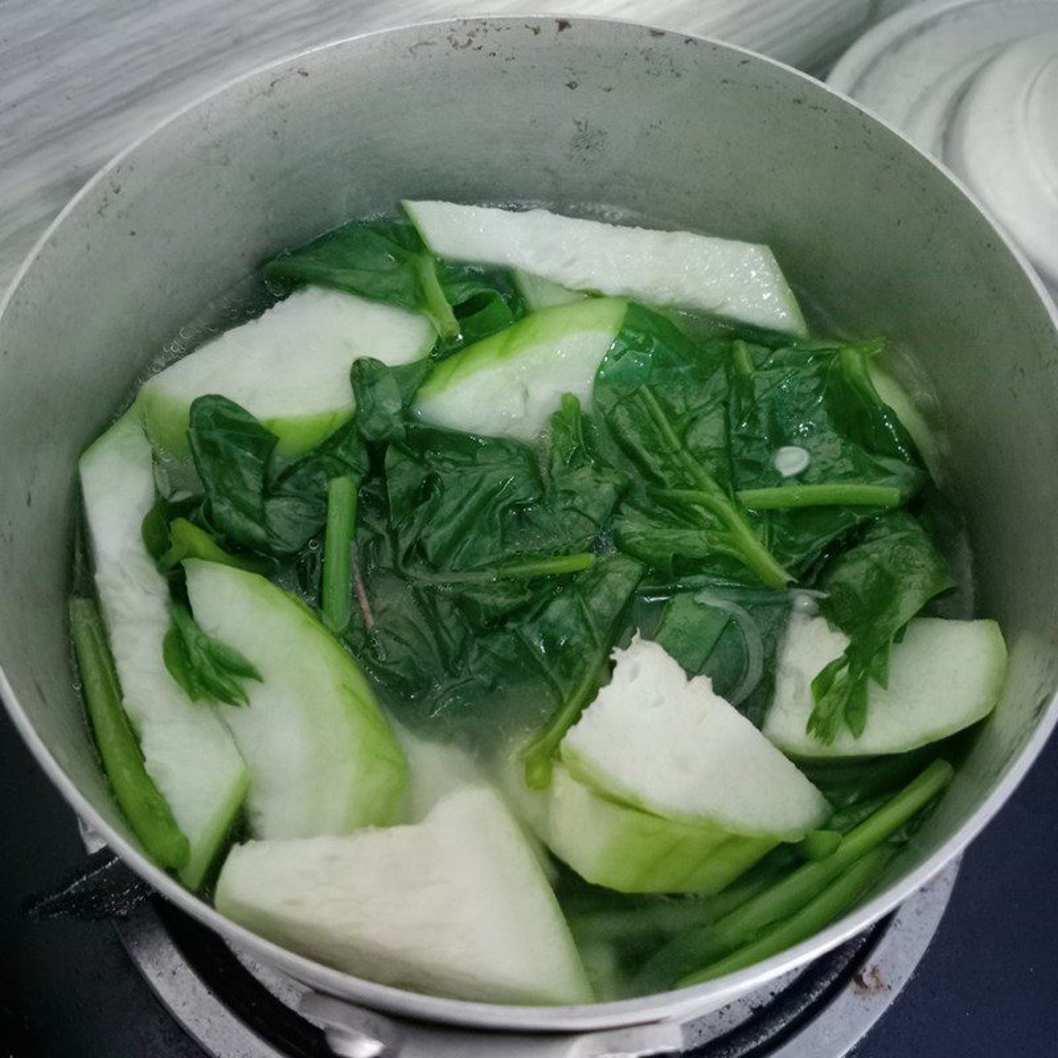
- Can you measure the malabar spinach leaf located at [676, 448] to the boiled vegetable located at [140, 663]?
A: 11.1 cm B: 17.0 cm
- A
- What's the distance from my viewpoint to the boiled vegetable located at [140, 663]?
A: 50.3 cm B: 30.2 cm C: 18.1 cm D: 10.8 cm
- B
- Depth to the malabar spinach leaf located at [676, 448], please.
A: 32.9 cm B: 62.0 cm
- A
